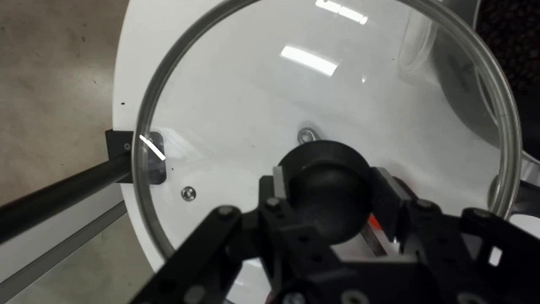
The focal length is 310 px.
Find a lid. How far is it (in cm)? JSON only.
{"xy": [289, 77], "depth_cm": 38.6}
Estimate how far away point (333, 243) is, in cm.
16.1
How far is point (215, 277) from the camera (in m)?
0.10
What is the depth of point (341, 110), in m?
0.39
